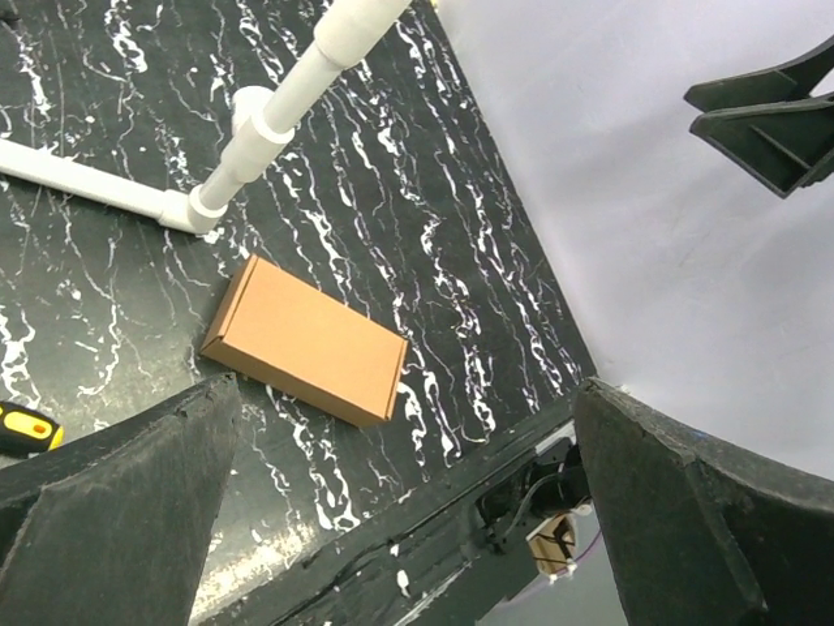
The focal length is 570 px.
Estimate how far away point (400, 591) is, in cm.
55.7
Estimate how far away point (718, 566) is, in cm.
7.9
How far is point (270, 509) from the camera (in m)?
0.50
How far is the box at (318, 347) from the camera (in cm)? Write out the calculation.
Real size ≈ 18.5 cm
Opposite edges: (222, 302), (396, 383)
Size in the image = sqrt((396 - 222)^2 + (383 - 302)^2) = 192 px
Distance = focal length * real size / size in the image = 570 * 18.5 / 192 = 54.9 cm
